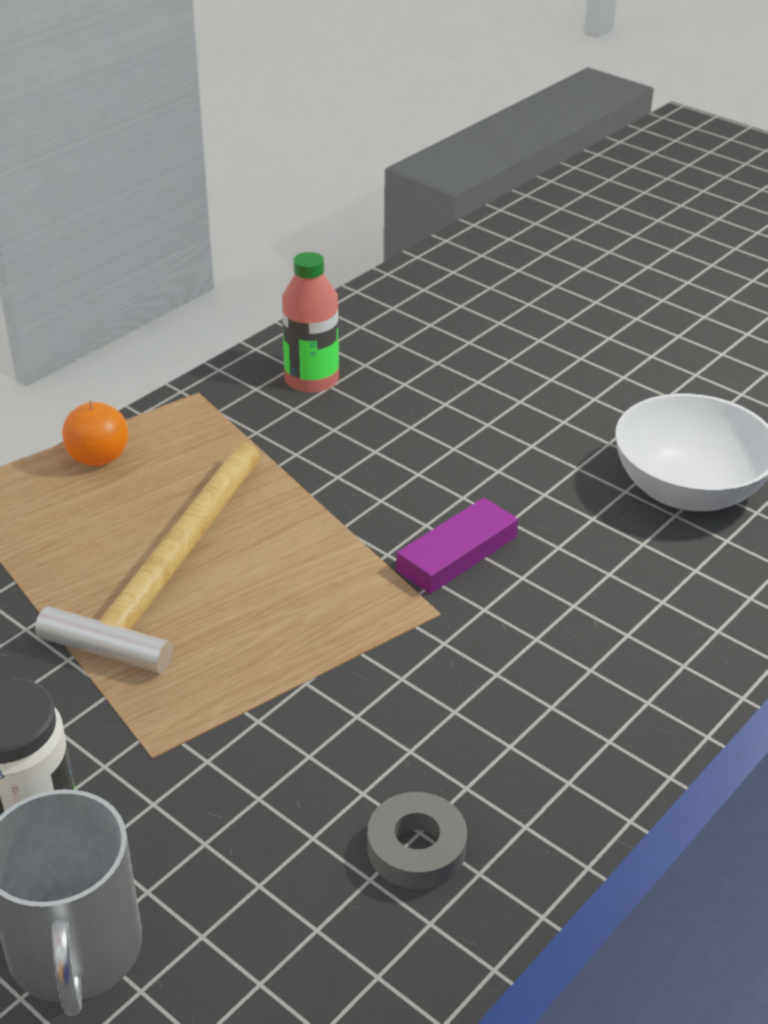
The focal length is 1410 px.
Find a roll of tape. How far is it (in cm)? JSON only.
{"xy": [414, 861], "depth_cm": 96.3}
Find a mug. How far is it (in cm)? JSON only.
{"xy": [59, 866], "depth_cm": 94.4}
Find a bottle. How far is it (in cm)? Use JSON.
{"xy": [310, 326], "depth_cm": 138.8}
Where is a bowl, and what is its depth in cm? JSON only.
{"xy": [694, 450], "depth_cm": 135.0}
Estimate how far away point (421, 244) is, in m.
1.683
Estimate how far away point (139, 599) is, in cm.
115.9
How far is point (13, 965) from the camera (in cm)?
89.4
